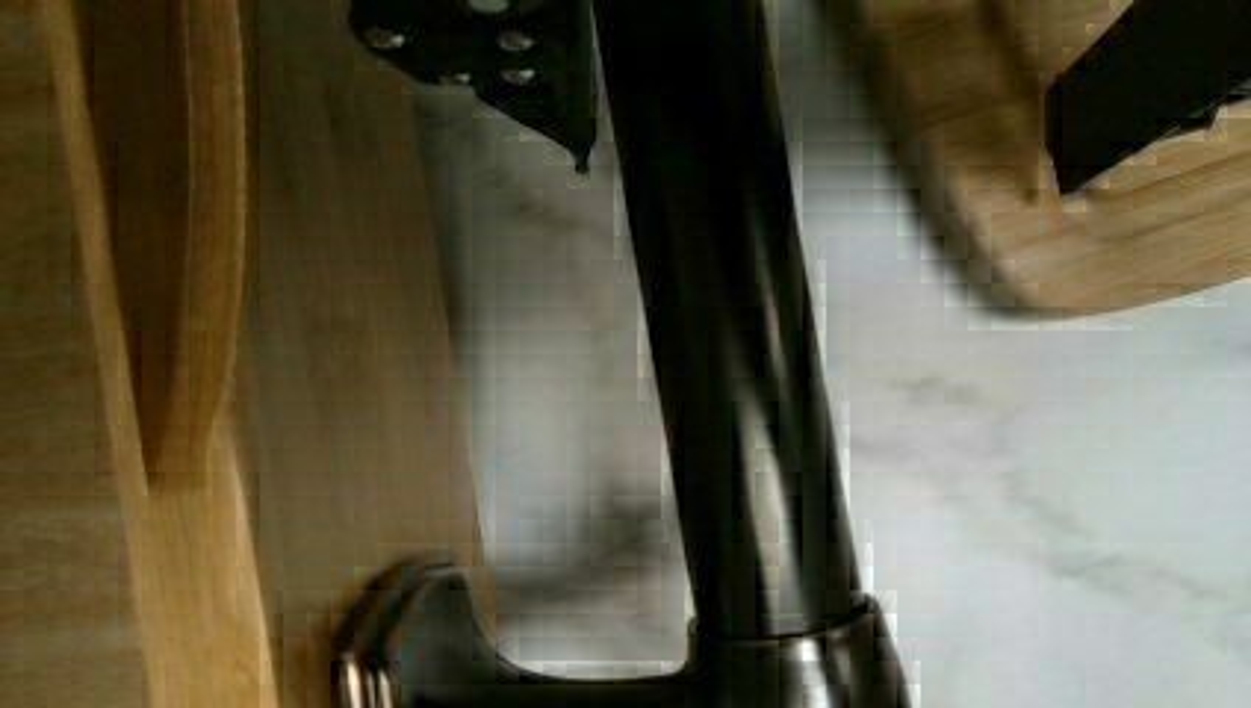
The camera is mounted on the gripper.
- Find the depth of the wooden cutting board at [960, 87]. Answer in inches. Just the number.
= 7.3
